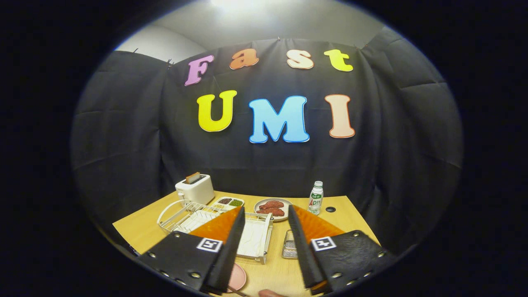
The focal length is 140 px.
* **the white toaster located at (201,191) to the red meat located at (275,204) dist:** 39.8 centimeters
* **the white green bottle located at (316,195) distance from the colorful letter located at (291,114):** 50.2 centimeters
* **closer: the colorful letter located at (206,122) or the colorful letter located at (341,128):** the colorful letter located at (341,128)
